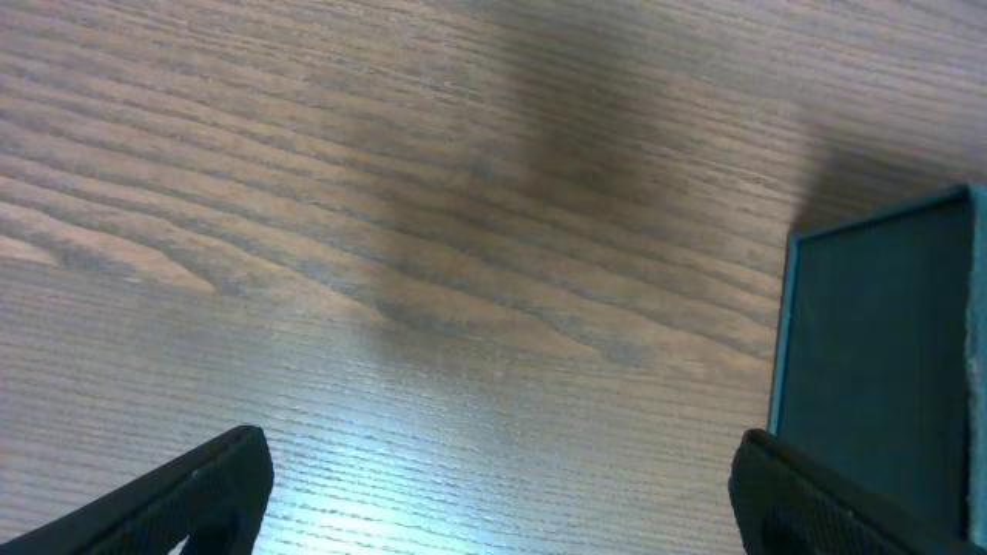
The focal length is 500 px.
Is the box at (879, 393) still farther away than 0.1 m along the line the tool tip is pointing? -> No
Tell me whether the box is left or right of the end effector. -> right
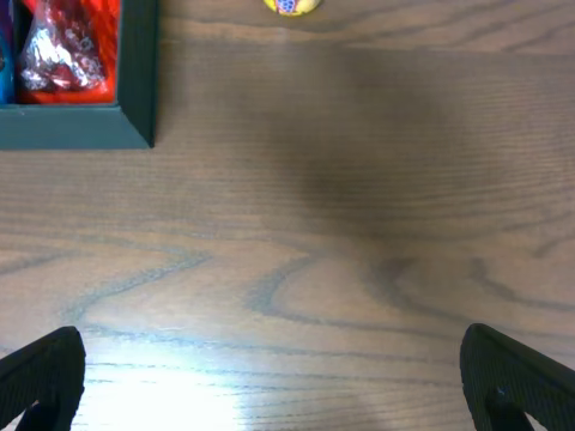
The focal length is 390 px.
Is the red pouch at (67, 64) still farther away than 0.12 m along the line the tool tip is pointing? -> Yes
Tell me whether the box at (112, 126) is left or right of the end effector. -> left
